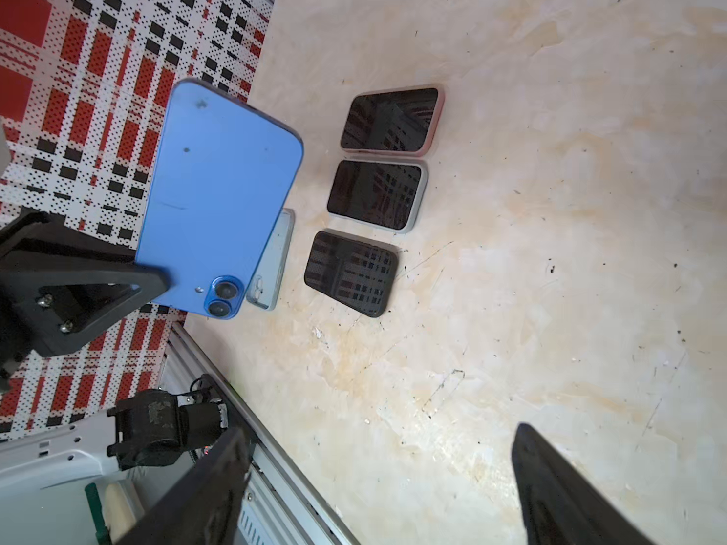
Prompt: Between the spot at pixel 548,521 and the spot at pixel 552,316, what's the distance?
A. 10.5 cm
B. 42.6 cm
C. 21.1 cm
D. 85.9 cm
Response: C.

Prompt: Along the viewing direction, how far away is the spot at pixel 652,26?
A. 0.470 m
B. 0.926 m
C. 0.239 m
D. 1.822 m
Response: C.

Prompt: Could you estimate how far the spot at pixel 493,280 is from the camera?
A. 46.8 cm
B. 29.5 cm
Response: B.

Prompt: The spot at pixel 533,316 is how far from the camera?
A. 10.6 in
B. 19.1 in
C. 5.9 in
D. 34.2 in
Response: A.

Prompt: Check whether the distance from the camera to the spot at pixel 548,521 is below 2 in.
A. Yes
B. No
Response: B.

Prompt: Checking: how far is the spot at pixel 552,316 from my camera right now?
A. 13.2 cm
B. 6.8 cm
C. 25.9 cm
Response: C.

